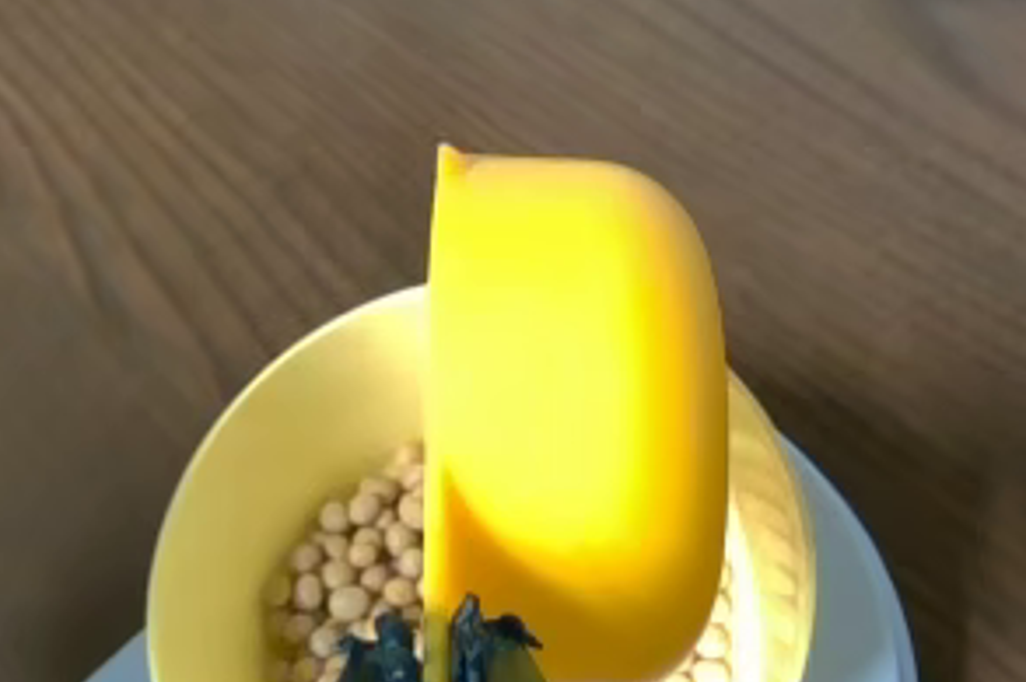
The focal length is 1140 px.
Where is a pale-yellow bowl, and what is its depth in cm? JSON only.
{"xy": [327, 410], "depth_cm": 24.0}
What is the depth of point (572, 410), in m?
0.11
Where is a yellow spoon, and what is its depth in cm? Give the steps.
Location: (576, 379)
Edges: (430, 421), (727, 426)
Size in the image = √((727 − 430)² + (426 − 421)²) = 297 px
True size ≈ 3.1 cm
Distance = focal length × true size ÷ size in the image = 1140 × 3.1 ÷ 297 = 11.9 cm
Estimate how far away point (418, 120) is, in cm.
37.6
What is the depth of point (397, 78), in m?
0.39
